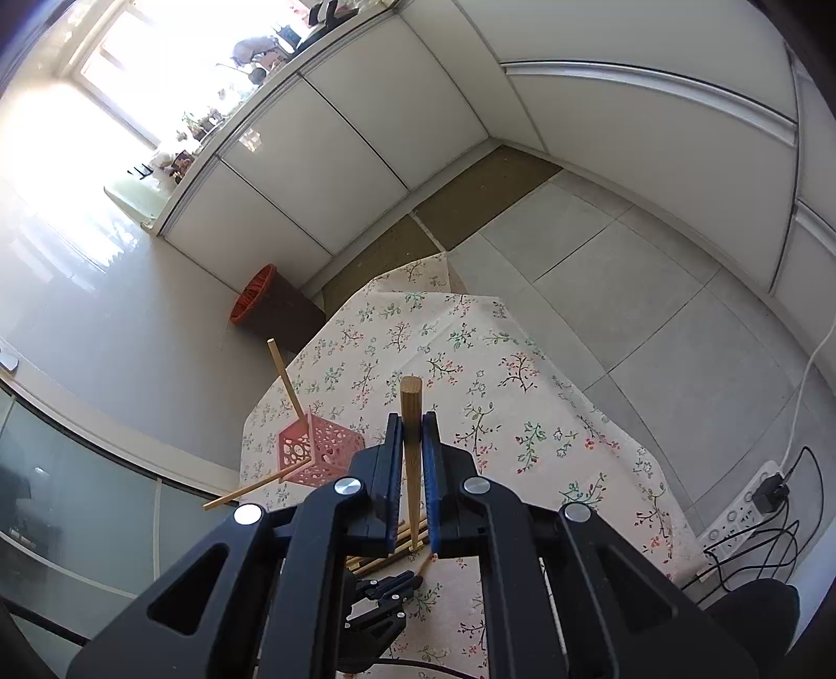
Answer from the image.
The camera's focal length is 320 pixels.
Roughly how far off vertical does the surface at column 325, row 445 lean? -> 5°
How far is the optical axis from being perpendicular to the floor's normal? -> 42°
